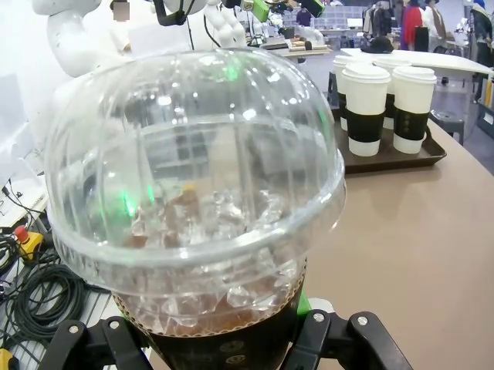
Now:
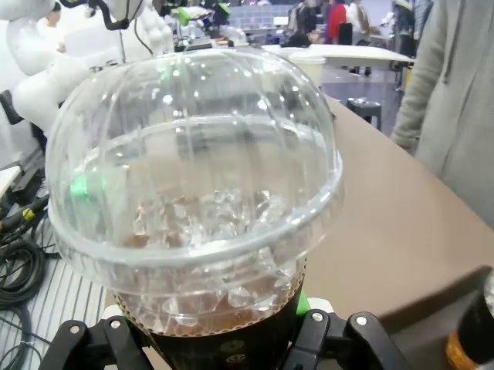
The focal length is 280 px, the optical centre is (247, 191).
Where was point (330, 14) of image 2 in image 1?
[405, 17]
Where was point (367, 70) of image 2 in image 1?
[444, 79]
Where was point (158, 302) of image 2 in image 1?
moved
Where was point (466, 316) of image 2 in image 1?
out of view
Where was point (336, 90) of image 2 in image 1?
hidden
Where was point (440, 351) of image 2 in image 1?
out of view
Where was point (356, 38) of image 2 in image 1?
[433, 44]
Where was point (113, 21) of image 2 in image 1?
[168, 13]
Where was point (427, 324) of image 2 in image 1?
out of view
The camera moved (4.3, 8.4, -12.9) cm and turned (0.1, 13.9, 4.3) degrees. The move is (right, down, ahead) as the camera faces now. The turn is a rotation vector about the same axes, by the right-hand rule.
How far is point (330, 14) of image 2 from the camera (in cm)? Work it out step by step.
In image 1: (405, 17)
Lens distortion: too large to triangulate
Depth: about 491.1 cm
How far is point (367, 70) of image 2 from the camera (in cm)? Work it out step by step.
In image 1: (444, 79)
Lens distortion: too large to triangulate
Depth: about 482.3 cm
